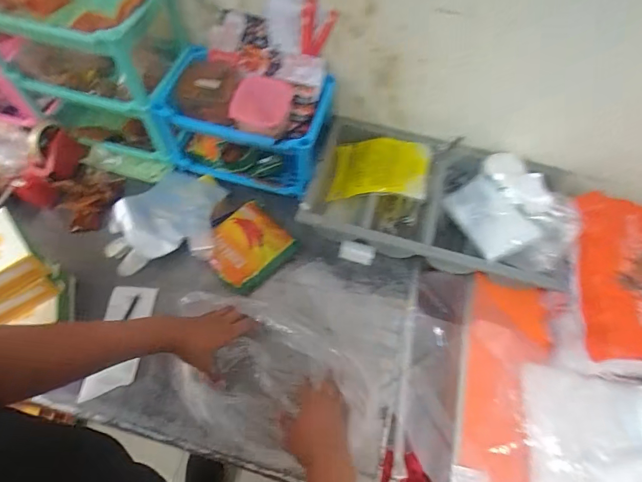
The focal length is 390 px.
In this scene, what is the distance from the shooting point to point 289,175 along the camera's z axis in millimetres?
822

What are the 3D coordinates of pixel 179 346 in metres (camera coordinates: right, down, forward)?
(-0.204, 0.152, 0.566)

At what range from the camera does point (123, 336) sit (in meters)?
0.537

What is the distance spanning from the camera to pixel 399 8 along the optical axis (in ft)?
2.047

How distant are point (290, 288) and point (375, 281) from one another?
0.169 metres

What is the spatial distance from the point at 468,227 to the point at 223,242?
1.571 feet

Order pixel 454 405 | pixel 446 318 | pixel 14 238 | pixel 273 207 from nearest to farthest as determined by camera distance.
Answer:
pixel 14 238 → pixel 454 405 → pixel 446 318 → pixel 273 207

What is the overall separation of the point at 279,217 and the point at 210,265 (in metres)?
0.166

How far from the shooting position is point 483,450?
633mm

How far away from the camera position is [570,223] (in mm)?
707

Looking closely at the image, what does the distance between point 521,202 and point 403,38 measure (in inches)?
14.79

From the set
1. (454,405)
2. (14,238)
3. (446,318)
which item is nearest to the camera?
(14,238)

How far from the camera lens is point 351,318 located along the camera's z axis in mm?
739

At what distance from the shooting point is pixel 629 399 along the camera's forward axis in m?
0.675

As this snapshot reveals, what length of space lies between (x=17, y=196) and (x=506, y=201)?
963 millimetres

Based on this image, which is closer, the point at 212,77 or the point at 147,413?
the point at 147,413

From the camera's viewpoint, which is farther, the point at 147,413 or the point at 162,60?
the point at 162,60

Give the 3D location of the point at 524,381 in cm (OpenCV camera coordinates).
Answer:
(33.8, 23.4, 65.2)

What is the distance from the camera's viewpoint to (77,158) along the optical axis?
2.750ft

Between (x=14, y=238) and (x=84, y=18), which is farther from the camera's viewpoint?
(x=84, y=18)

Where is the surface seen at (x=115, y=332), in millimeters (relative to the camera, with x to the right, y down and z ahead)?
(-279, 124, 533)

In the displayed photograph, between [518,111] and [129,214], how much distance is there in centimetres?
78.3

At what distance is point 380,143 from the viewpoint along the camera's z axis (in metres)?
0.843
